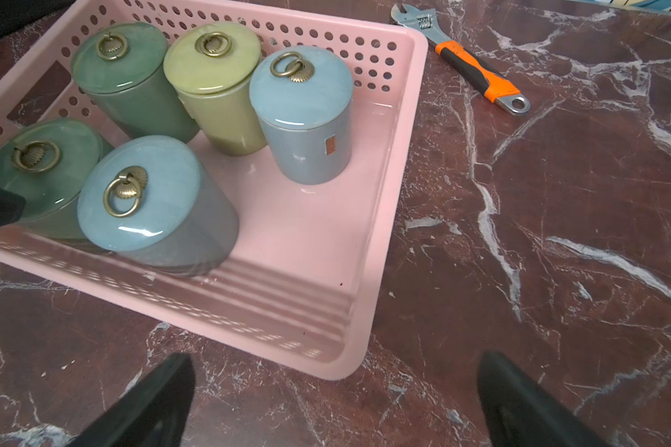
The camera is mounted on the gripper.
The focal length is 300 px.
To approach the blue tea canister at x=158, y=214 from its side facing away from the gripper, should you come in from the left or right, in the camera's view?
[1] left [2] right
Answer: 1
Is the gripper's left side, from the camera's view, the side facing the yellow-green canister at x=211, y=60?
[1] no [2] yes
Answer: 2
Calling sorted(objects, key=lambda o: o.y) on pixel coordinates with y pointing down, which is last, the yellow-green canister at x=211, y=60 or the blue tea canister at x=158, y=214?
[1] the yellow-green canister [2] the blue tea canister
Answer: 2
